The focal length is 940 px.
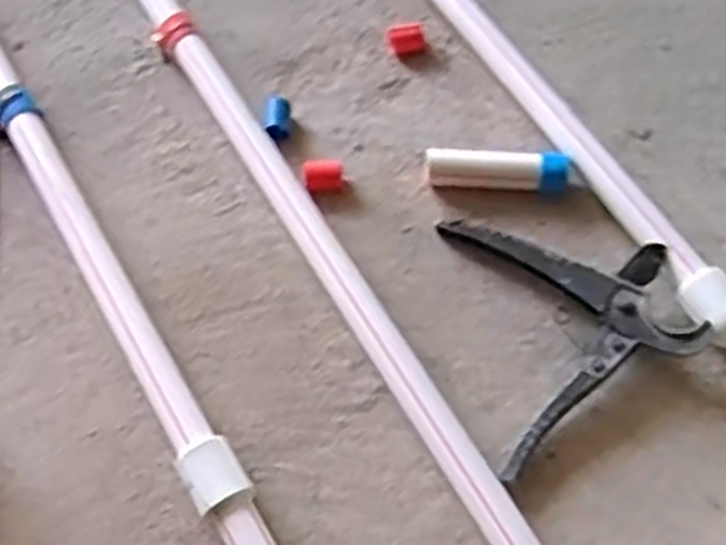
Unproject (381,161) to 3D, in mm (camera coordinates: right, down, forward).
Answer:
(14, -82, 699)

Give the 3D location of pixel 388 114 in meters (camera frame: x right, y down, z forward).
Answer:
(0.020, -0.120, 0.721)

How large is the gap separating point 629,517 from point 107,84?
49.8 centimetres

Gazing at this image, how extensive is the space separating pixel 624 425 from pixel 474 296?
131 millimetres

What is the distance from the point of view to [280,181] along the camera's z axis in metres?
0.687

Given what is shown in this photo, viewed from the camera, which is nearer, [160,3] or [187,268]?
[187,268]

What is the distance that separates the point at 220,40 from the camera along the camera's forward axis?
75.5 centimetres

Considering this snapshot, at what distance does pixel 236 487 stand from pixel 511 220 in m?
0.268

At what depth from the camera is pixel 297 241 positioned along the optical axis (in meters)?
0.668

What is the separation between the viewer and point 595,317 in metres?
0.613

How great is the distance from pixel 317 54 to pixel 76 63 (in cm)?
19.0

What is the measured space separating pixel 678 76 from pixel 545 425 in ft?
1.002

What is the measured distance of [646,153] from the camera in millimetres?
690

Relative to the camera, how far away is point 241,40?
2.481 ft

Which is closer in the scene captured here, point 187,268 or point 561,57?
point 187,268

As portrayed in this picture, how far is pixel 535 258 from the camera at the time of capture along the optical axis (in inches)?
24.77

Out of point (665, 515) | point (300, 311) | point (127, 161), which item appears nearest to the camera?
point (665, 515)

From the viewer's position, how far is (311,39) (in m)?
0.755

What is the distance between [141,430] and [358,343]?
152 mm

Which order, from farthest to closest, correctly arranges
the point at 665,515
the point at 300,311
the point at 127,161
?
the point at 127,161, the point at 300,311, the point at 665,515

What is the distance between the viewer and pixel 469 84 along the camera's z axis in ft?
2.378

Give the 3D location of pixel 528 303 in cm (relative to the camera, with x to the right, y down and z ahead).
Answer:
(11.3, 2.1, 64.0)

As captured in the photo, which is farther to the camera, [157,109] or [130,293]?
[157,109]
